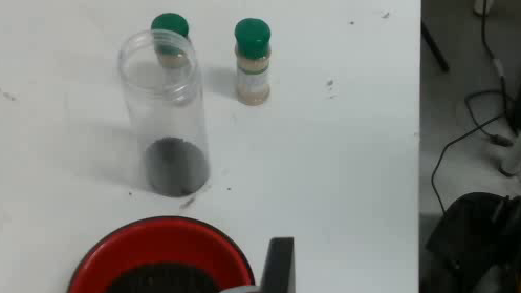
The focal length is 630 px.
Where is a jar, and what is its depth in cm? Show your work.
Location: (252, 32)
Endpoints: (237, 61), (268, 61)
Size in the image = 268 - 237 = 31 px
Real size ~ 3.2 cm
Depth = focal length * real size / size in the image = 630 * 3.2 / 31 = 65.0 cm
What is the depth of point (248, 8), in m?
0.776
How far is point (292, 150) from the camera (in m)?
0.689
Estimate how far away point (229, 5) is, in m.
0.775
